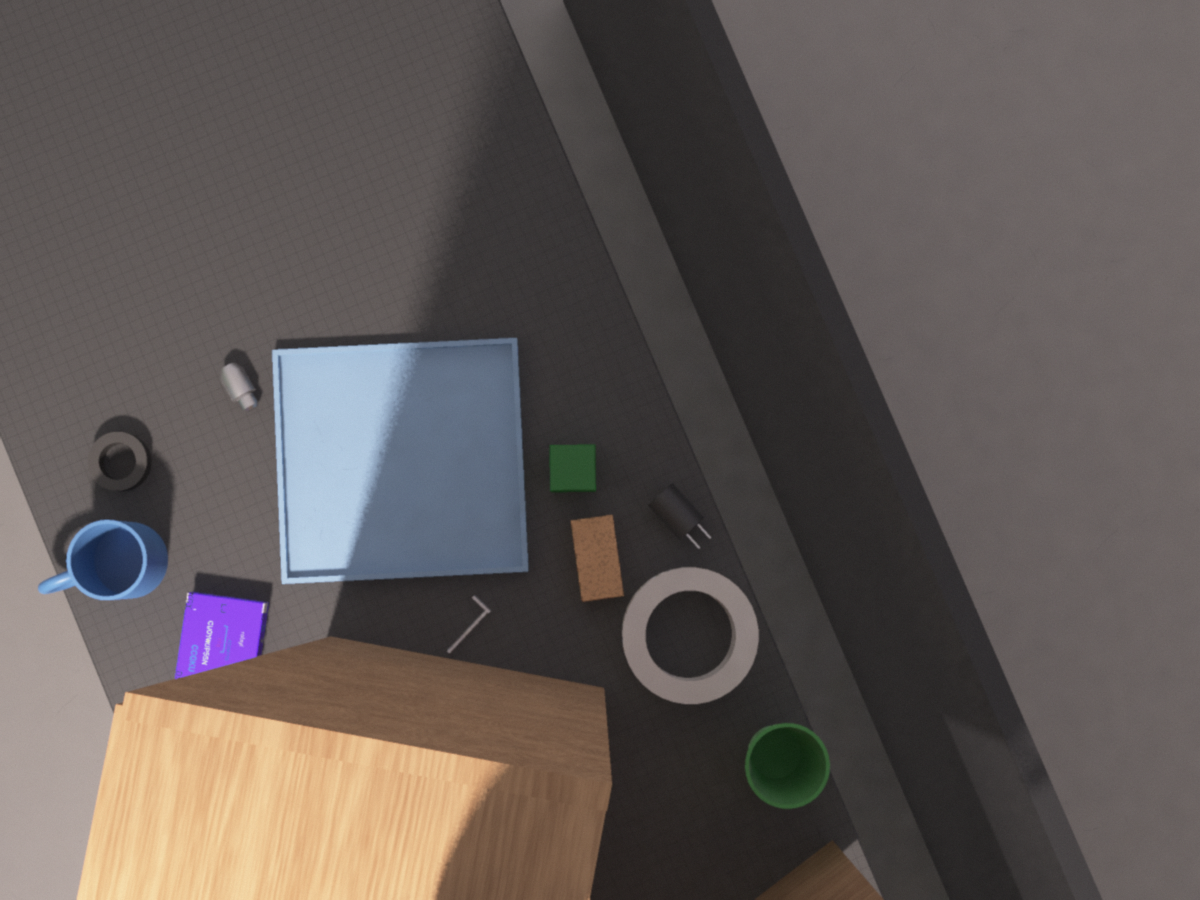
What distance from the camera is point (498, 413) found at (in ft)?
5.65

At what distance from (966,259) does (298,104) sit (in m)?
1.12

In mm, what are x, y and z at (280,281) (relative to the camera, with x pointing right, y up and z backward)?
(-278, 146, -1732)

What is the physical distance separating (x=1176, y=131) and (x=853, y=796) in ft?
3.14

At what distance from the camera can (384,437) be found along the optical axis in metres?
1.72

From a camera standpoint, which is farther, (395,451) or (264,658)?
(395,451)

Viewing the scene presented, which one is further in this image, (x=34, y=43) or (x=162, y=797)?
(x=34, y=43)

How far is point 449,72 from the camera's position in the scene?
1743 millimetres

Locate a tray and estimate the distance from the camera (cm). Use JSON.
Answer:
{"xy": [400, 460], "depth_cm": 172.1}

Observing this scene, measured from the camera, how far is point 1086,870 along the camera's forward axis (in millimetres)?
1594

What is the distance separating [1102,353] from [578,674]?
1135mm

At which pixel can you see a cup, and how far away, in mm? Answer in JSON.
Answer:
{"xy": [787, 765], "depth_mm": 1706}

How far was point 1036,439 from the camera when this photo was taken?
2568 mm

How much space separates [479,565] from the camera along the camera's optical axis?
1.72m

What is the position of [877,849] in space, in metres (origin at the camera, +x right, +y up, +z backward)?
(0.353, -0.509, -2.537)

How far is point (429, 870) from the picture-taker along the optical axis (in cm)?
96.1

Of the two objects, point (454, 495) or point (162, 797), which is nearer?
point (162, 797)

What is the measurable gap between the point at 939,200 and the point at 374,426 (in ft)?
3.65

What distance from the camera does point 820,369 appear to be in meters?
1.75
